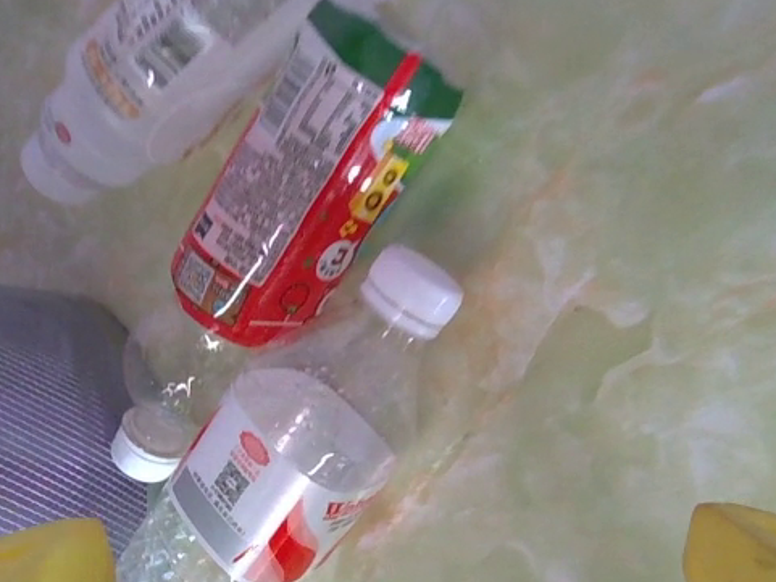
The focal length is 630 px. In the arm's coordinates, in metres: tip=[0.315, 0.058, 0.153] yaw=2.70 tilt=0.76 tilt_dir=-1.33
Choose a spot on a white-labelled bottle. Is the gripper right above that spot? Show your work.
White-labelled bottle: pixel (205, 39)
Spot straight below the gripper: (609, 446)
Error right in the picture ≈ -0.126 m
Error up in the picture ≈ 0.156 m
Picture right, in the arm's axes = (cos(yaw), sin(yaw)) = (cos(2.70), sin(2.70)) = (-0.904, 0.427)
Picture up, in the arm's axes = (-sin(yaw), cos(yaw)) = (-0.427, -0.904)
Move = error right × picture right + error up × picture up = -0.126 × (-0.904, 0.427) + 0.156 × (-0.427, -0.904) = (0.047, -0.195) m
Target = tip + move = (0.315, 0.058) + (0.047, -0.195) = (0.362, -0.137) m
Distance to move = √(0.047² + (-0.195)²) = 0.201 m
Lined up (within 0.02 m)? 0.201 ≥ 0.02, so no
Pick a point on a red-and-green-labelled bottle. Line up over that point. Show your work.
Red-and-green-labelled bottle: pixel (308, 191)
Spot straight below the gripper: (609, 446)
Error right in the picture ≈ -0.078 m
Error up in the picture ≈ 0.088 m
Picture right, in the arm's axes = (cos(yaw), sin(yaw)) = (cos(2.70), sin(2.70)) = (-0.904, 0.427)
Picture up, in the arm's axes = (-sin(yaw), cos(yaw)) = (-0.427, -0.904)
Move = error right × picture right + error up × picture up = -0.078 × (-0.904, 0.427) + 0.088 × (-0.427, -0.904) = (0.033, -0.113) m
Target = tip + move = (0.315, 0.058) + (0.033, -0.113) = (0.348, -0.055) m
Distance to move = √(0.033² + (-0.113)²) = 0.118 m
Lined up to begin with (within 0.02 m)? 0.118 ≥ 0.02, so no
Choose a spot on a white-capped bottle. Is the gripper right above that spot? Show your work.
White-capped bottle: pixel (286, 507)
Spot straight below the gripper: (609, 446)
Error right in the picture ≈ -0.090 m
Error up in the picture ≈ -0.016 m
Picture right, in the arm's axes = (cos(yaw), sin(yaw)) = (cos(2.70), sin(2.70)) = (-0.904, 0.427)
Picture up, in the arm's axes = (-sin(yaw), cos(yaw)) = (-0.427, -0.904)
Move = error right × picture right + error up × picture up = -0.090 × (-0.904, 0.427) + (-0.016) × (-0.427, -0.904) = (0.088, -0.024) m
Target = tip + move = (0.315, 0.058) + (0.088, -0.024) = (0.403, 0.034) m
Distance to move = √(0.088² + (-0.024)²) = 0.091 m
Lined up (within 0.02 m)? 0.091 ≥ 0.02, so no
